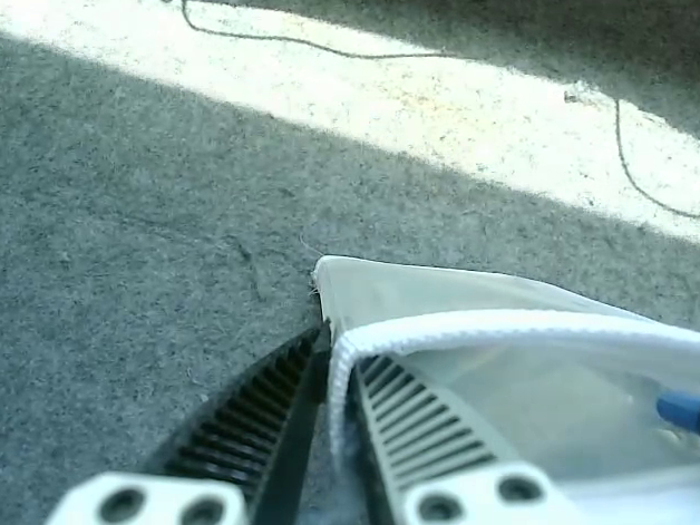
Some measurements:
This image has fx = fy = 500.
1. Could you tell me how far apart the surface at (126, 79) and the surface at (601, 116) really are (inches)?
12.6 in.
2. How much distance separates the camera from the surface at (653, 12) (inches)?
14.7 in.
3. In this picture, how far from the camera is the surface at (323, 388) (inches)?
4.9 in.
4. Find the difference in distance from the camera, the surface at (126, 79) versus the surface at (468, 480). I need it in inches.
10.0 in.
5. What is the depth value of the surface at (605, 15) (inches)?
14.5 in.
6. Judge whether the surface at (601, 116) lies more than 7.7 in away from the camera.
Yes.
